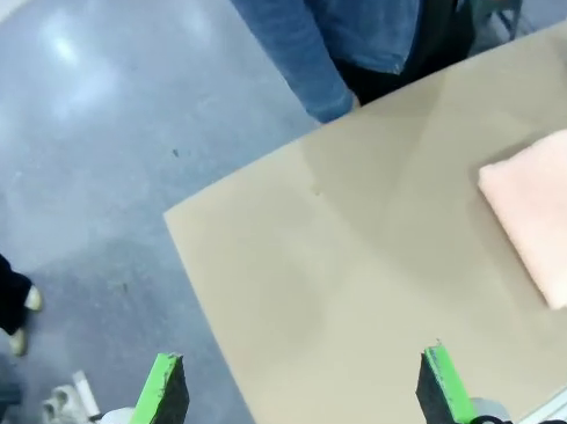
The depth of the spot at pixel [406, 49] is 0.659 meters.
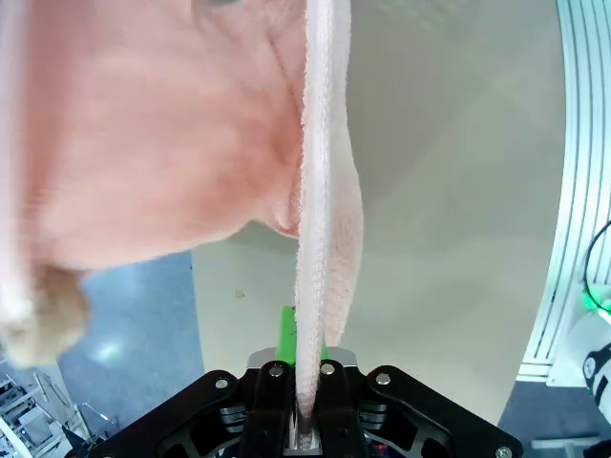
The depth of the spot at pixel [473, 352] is 0.486 meters.
